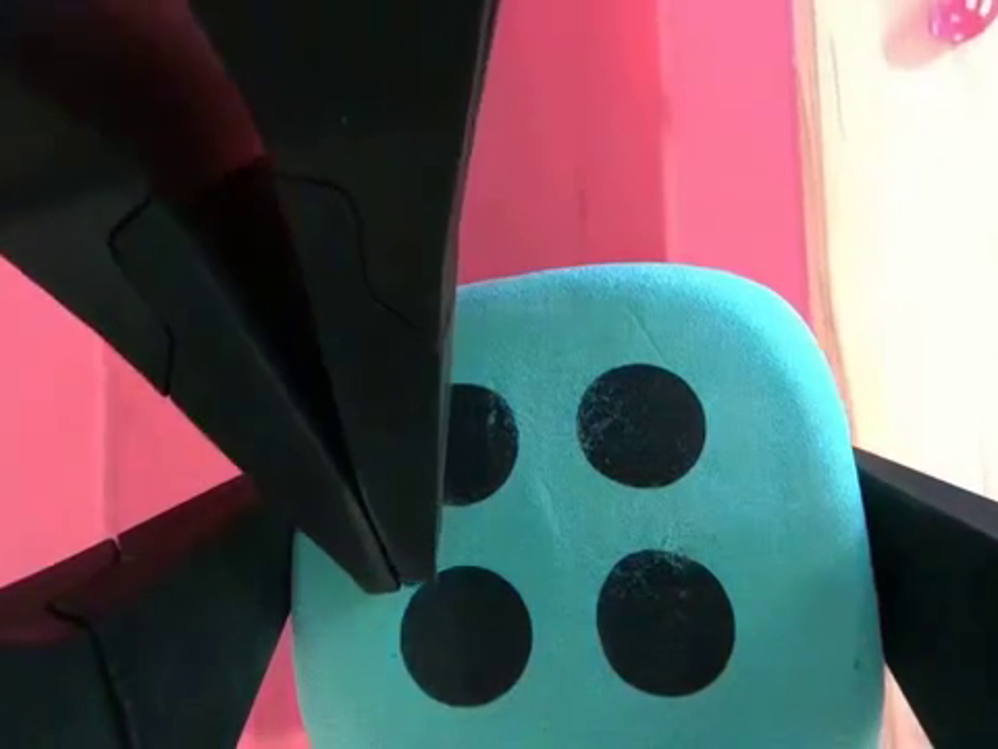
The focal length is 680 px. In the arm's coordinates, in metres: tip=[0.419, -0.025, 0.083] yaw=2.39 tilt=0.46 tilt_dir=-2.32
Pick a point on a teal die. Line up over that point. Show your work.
Teal die: pixel (581, 544)
Where the gripper would land: (582, 486)
Offset right in the picture ~ -0.002 m
Offset up in the picture ~ -0.005 m
Picture right, in the arm's axes = (cos(yaw), sin(yaw)) = (cos(2.39), sin(2.39)) = (-0.731, 0.683)
Picture up, in the arm's axes = (-sin(yaw), cos(yaw)) = (-0.683, -0.731)
Move = offset right * picture right + offset up * picture up = -0.002 * (-0.731, 0.683) + (-0.005) * (-0.683, -0.731) = (0.005, 0.002) m
Goal = tip + move = (0.419, -0.025) + (0.005, 0.002) = (0.424, -0.023) m
Length of the move = sqrt(0.005**2 + 0.002**2) = 0.005 m
Already lined up (within 0.02 m)? 0.005 < 0.02, so yes
